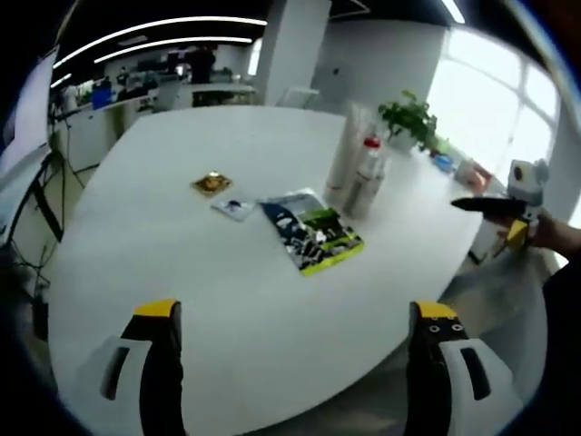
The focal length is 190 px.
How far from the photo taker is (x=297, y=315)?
19.1 centimetres

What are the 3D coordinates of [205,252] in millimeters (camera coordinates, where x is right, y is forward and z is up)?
(-115, 227, -45)

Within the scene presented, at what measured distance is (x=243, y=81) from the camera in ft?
12.087

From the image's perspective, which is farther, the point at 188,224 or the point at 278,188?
the point at 278,188

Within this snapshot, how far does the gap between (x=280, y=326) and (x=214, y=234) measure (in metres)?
0.151

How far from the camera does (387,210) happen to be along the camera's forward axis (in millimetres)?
388

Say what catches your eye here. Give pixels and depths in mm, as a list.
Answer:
- round white counter [163,272]: 189 mm
- potted plant [410,116]: 763 mm
- small gold packet [211,183]: 333 mm
- flat black-and-green foil sachet [313,236]: 282 mm
- small pale packet [234,208]: 299 mm

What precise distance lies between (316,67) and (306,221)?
4000 mm

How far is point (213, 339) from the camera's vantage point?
0.151m

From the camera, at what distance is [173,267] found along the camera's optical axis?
0.652 feet

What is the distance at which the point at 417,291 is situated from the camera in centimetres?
23.8

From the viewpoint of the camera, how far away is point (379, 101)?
228.5 centimetres

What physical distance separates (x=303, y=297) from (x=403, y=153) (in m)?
0.986

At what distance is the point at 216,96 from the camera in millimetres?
2665

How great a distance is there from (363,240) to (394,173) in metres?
0.407

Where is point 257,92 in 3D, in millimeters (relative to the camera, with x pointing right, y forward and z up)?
(-599, 2577, 1994)

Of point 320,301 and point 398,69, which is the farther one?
point 398,69

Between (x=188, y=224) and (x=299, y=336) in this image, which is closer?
(x=299, y=336)
